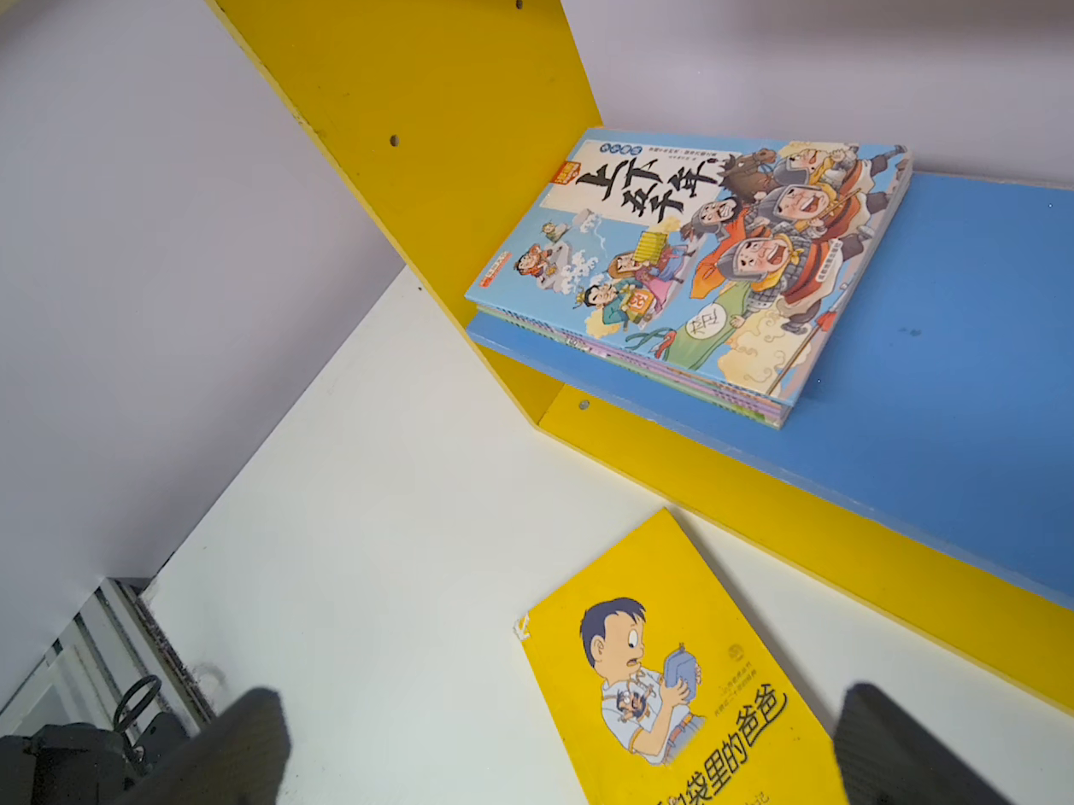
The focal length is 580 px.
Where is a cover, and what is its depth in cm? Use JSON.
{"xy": [686, 255], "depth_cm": 35.0}
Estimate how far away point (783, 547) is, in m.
0.40
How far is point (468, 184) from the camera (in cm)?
39.0
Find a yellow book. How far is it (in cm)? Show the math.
Position in the image: (715, 789)
Opposite edges: (590, 804), (780, 668)
Apparent size = sqrt((780 - 590)^2 + (804 - 668)^2) = 234 px
Physical size ≈ 14.3 cm
Depth = focal length * physical size / apparent size = 580 * 14.3 / 234 = 35.4 cm
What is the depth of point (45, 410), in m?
0.57
